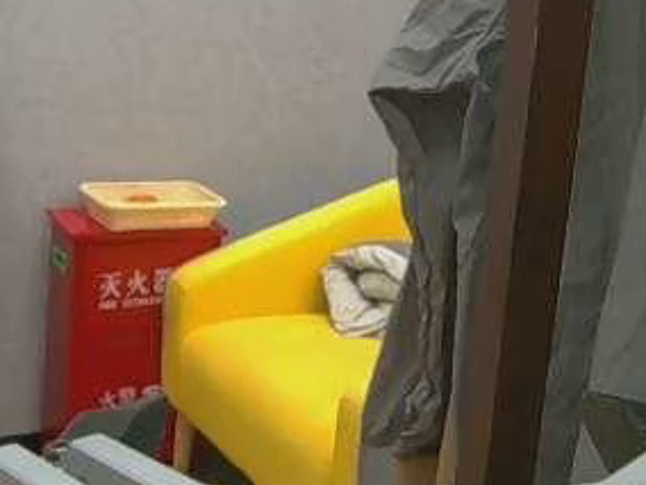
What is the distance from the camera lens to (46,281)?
6.701ft

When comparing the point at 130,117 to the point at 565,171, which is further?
the point at 130,117

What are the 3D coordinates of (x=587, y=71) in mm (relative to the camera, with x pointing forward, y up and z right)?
(481, 92, 143)

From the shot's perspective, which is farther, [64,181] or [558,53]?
[64,181]

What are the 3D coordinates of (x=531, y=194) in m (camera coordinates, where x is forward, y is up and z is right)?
(0.479, 0.026, 0.111)

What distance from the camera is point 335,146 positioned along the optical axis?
7.685 feet

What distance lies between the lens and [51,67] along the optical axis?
1.927 metres

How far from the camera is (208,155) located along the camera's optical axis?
216.6 cm

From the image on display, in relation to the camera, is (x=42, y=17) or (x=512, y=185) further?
(x=42, y=17)

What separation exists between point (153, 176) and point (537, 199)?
5.614 feet

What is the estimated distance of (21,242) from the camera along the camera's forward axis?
199.0 cm

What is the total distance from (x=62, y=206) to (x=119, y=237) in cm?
18.0

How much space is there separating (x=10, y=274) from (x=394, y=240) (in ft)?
2.891

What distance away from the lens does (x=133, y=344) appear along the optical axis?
2023 mm

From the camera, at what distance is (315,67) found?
225.1 cm

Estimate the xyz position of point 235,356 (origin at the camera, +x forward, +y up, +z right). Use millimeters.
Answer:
(1871, -234, -180)

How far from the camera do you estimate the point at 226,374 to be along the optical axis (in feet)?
6.075

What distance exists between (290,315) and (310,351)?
234mm

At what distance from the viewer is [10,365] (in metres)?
2.050

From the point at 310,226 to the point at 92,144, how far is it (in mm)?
533

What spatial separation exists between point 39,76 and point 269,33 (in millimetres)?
559
